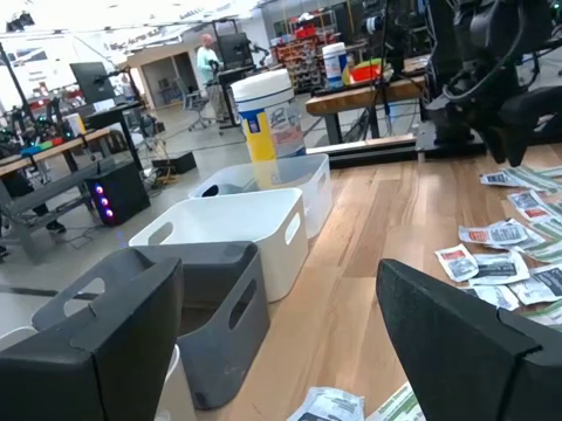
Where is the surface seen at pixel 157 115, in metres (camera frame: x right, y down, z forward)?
(-1.870, -1.439, 5.602)

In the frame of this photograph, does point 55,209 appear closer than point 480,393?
No

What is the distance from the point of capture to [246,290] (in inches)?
13.34

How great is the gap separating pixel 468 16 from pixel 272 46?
5.211m

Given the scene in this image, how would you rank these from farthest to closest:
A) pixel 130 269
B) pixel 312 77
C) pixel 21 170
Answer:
pixel 312 77, pixel 21 170, pixel 130 269

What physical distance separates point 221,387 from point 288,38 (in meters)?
5.538

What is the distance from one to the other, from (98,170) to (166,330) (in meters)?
3.715

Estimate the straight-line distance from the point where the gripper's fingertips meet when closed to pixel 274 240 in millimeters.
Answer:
274

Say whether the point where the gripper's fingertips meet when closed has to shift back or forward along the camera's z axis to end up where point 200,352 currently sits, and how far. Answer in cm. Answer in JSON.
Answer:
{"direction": "forward", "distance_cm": 16.0}

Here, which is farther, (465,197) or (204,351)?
(465,197)

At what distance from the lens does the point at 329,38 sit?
515.6cm

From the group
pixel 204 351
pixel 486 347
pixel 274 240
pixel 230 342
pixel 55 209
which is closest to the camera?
pixel 486 347

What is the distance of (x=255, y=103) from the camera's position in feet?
2.166

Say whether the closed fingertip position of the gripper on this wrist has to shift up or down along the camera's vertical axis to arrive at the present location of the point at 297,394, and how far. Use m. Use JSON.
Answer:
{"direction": "down", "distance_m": 0.125}

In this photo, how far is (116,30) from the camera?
509.5cm

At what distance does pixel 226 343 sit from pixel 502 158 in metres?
0.462

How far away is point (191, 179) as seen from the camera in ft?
13.519

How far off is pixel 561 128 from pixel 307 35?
5066mm

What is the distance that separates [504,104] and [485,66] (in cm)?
5.7

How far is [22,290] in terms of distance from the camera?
8.462 ft

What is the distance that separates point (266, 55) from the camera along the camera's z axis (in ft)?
17.418

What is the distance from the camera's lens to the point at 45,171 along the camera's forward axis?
10.259 feet

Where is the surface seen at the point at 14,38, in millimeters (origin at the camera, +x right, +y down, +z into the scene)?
(-3297, -2140, 4431)

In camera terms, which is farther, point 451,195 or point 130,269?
point 451,195

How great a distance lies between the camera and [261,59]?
542.7cm

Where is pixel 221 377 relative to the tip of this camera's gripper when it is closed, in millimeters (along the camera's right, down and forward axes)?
(-49, 111, 183)

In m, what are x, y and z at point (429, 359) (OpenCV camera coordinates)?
(0.032, 0.033, 0.085)
